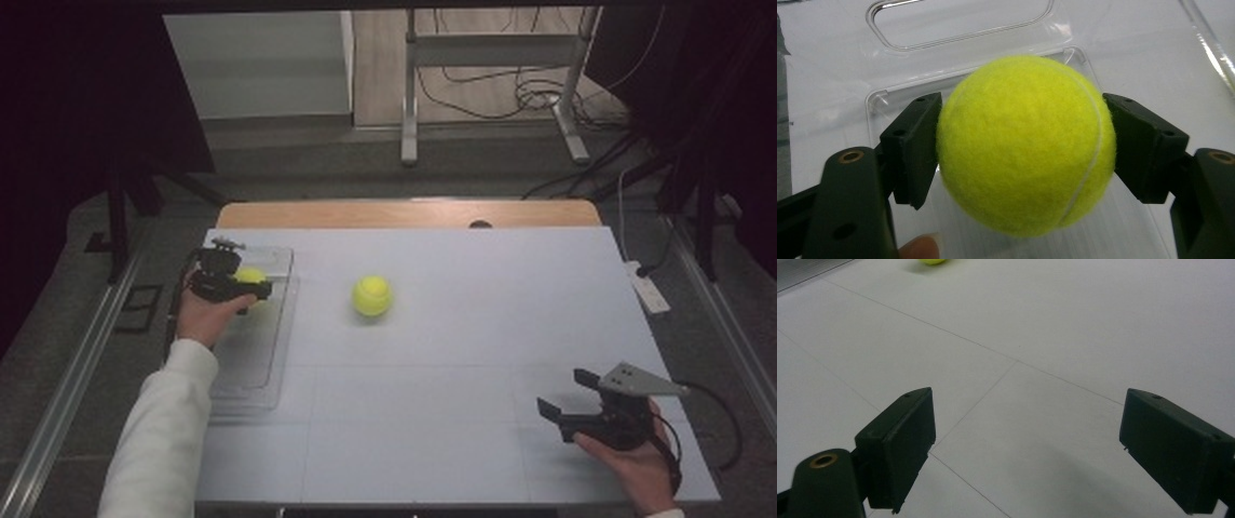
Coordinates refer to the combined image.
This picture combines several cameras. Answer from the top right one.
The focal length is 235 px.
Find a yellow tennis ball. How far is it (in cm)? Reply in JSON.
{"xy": [1026, 146], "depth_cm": 7.8}
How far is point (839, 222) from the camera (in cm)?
5.2
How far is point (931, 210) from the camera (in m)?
0.134
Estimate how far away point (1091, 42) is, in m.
0.169
